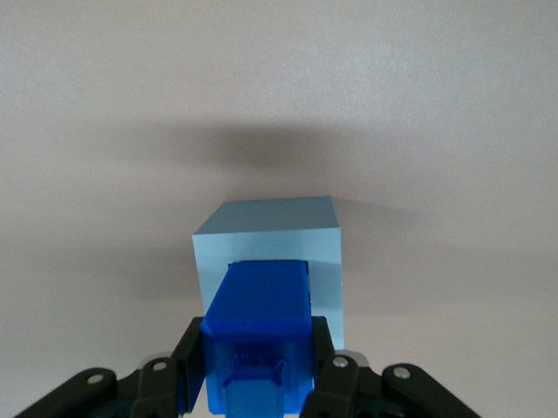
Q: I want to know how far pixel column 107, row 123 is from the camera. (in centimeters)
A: The z-distance from the camera to pixel column 107, row 123 is 27.0 centimeters.
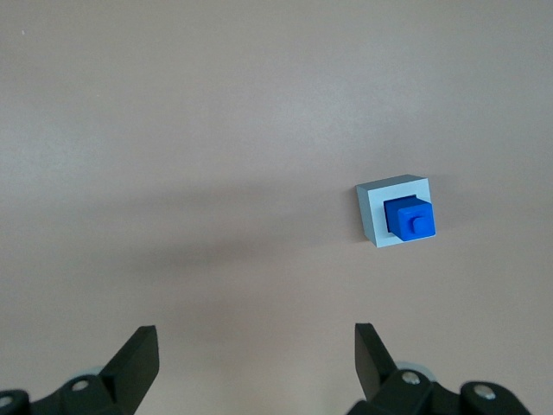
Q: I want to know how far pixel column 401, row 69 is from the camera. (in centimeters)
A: The z-distance from the camera to pixel column 401, row 69 is 53.8 centimeters.
